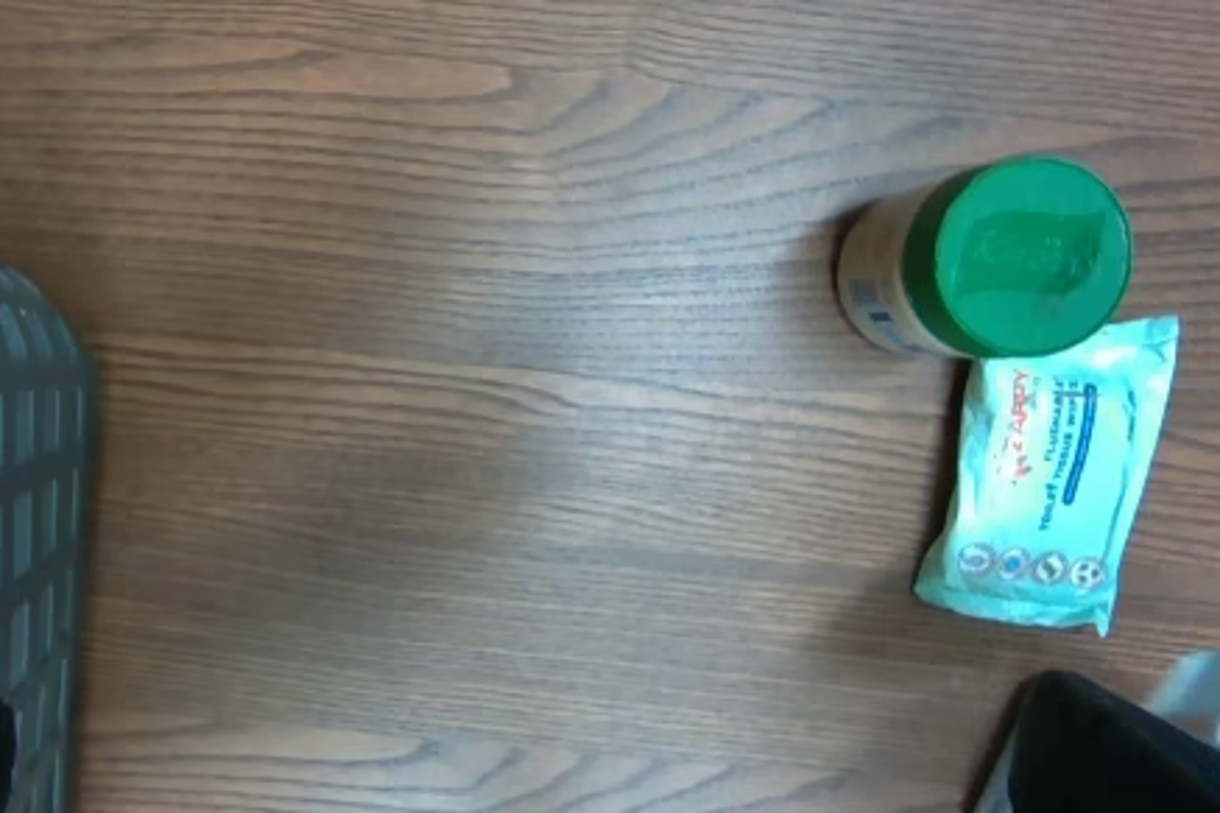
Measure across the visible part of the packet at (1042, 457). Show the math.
Physical size ≈ 7.3 cm
Edges: (962, 437), (1143, 484)
Apparent size = √((1143 - 962)² + (484 - 437)²) = 187 px
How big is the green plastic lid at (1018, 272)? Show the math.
Physical size ≈ 6.2 cm
Edges: (1003, 164), (1030, 355)
Apparent size = √((1030 - 1003)² + (355 - 164)²) = 193 px
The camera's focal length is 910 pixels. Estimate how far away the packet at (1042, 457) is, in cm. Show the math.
Distance from the camera = focal length × physical size / apparent size = 910 × 7.3 / 187 = 35.5 cm
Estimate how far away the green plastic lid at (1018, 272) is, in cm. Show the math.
Distance from the camera = focal length × physical size / apparent size = 910 × 6.2 / 193 = 29.2 cm
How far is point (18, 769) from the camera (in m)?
0.313
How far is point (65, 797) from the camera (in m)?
0.380
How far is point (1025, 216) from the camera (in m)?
0.291
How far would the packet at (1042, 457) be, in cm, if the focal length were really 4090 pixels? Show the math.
Distance from the camera = focal length × physical size / apparent size = 4090 × 7.3 / 187 = 159.7 cm
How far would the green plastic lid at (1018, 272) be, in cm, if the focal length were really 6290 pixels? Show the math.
Distance from the camera = focal length × physical size / apparent size = 6290 × 6.2 / 193 = 202.1 cm
